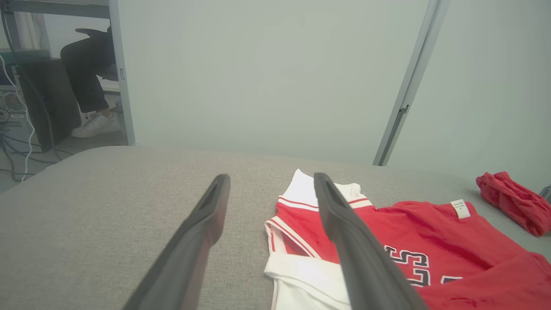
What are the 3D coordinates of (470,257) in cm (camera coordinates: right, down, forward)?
(26.3, 12.4, 27.2)

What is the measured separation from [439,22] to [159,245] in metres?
0.987

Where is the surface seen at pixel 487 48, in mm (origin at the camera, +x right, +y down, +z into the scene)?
(757, -421, 702)

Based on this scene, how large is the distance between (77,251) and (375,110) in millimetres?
860

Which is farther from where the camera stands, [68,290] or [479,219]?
[479,219]

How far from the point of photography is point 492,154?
0.886 m

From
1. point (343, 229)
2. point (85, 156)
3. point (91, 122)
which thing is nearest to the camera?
point (343, 229)

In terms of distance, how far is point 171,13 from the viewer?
0.584 meters

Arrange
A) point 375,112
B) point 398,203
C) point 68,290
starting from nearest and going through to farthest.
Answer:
1. point 68,290
2. point 398,203
3. point 375,112

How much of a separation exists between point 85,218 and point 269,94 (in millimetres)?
590

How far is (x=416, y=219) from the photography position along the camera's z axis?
0.996ft

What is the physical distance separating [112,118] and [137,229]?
1748 millimetres

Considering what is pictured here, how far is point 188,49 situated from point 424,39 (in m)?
0.781

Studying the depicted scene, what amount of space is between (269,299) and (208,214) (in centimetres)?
17.5

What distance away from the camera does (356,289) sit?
60 millimetres

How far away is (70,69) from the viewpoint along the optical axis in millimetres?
1257

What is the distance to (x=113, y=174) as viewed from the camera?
358mm

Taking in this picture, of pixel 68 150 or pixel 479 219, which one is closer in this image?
pixel 479 219

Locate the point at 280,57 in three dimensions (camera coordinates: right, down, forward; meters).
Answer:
(0.016, -0.346, 0.666)

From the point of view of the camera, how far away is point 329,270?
0.217 metres

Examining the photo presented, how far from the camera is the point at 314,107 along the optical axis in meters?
0.745

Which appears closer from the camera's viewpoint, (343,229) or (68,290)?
(343,229)

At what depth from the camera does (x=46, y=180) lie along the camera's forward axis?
32.6 centimetres
